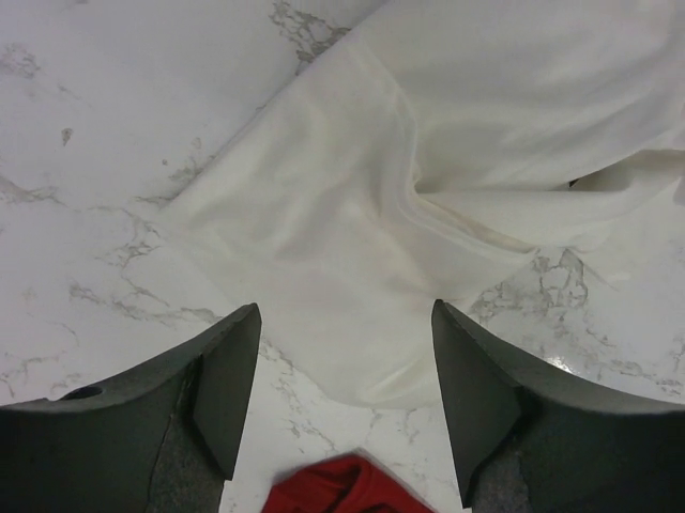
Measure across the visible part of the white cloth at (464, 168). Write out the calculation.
Actual size ≈ 14.8 cm
Opposite edges: (361, 24), (530, 259)
Size in the image = √((530 − 361)² + (259 − 24)²) = 289 px
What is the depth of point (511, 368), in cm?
8.9
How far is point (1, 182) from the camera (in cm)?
27.0
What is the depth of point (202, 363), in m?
0.09
